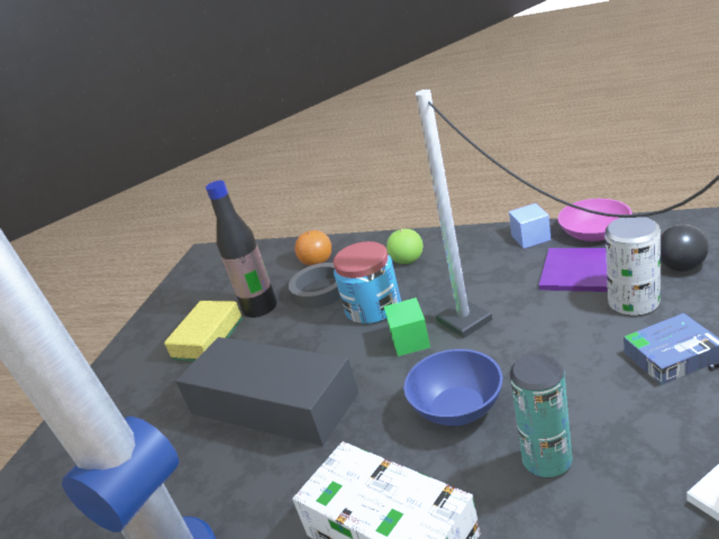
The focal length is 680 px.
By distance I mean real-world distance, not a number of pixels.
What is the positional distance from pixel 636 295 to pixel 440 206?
0.284 metres

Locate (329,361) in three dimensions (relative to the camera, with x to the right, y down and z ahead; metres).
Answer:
(-0.039, 0.119, 0.883)

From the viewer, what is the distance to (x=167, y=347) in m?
1.061

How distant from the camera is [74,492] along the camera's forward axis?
2.064 feet

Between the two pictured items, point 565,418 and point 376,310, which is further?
point 376,310

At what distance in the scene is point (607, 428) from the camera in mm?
768

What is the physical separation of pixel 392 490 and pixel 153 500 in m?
0.233

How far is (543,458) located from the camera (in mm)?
711

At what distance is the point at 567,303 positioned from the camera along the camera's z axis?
3.192 feet

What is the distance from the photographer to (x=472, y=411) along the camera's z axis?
777 mm

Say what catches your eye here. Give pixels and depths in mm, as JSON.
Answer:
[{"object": "block", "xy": [407, 327], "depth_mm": 937}, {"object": "box", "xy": [672, 348], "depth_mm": 813}, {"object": "ball", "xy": [683, 247], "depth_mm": 937}]

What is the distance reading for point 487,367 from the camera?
0.852m

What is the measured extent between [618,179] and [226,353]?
2.075m

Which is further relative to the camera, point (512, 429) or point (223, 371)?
point (223, 371)

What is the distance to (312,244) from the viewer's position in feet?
3.907

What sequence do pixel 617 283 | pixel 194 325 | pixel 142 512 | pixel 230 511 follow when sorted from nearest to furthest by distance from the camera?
pixel 142 512 → pixel 230 511 → pixel 617 283 → pixel 194 325

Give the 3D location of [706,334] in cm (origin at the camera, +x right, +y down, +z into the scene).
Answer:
(41.7, 7.8, 82.1)

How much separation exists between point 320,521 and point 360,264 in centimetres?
40.6
